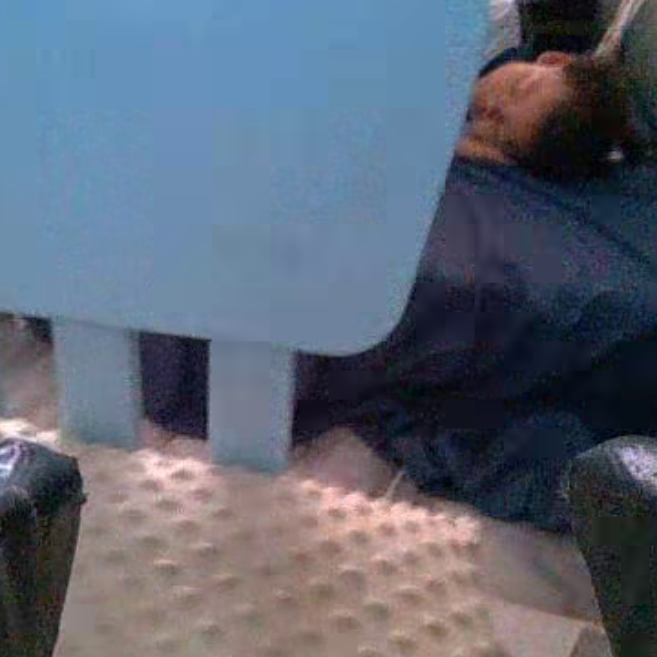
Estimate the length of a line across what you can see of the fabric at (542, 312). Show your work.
Real span ~ 50.2 cm
Endpoints: (412, 477), (655, 170)
Apparent span = sqrt((655 - 412)**2 + (477 - 170)**2) = 392 px
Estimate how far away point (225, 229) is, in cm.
33.9
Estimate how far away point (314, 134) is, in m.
0.307
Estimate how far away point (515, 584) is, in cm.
79.0
